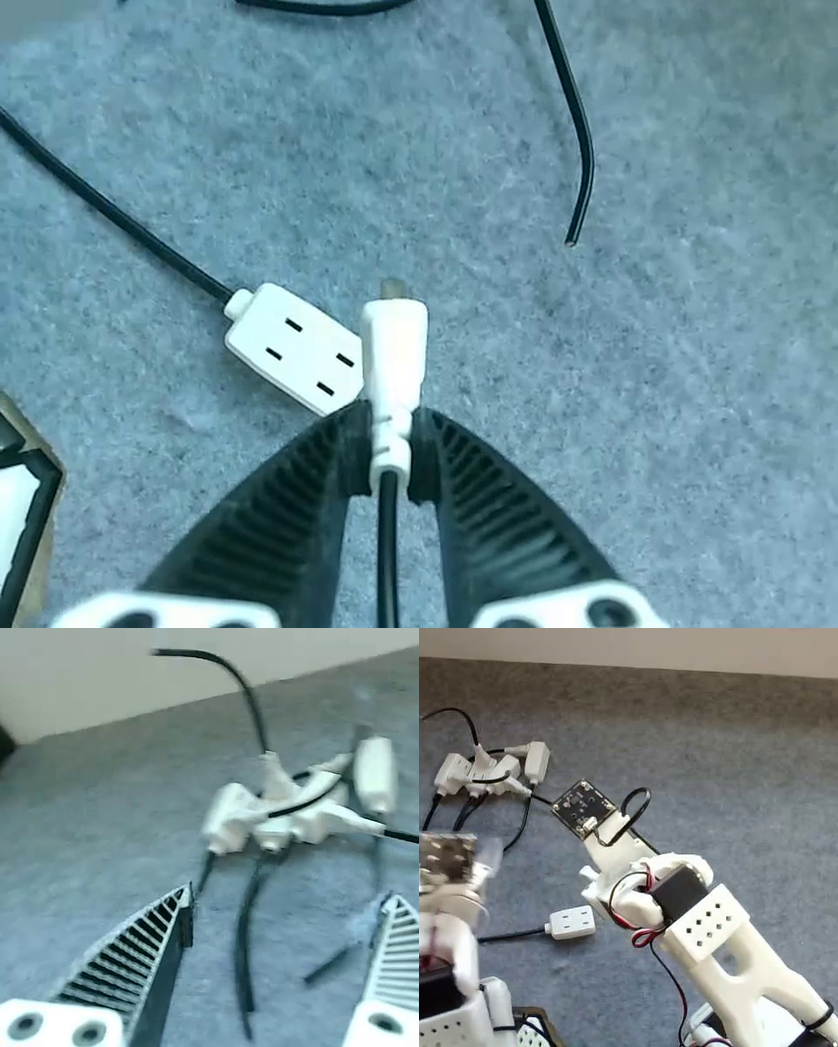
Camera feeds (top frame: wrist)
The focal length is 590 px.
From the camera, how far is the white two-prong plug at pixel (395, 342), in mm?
125mm
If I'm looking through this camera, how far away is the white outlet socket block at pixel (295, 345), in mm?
205mm
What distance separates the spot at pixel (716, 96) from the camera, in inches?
9.3in
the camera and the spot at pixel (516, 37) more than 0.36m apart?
no
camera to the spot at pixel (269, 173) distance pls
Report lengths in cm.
22.6cm
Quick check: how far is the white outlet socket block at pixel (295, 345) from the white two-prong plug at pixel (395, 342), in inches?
3.5in
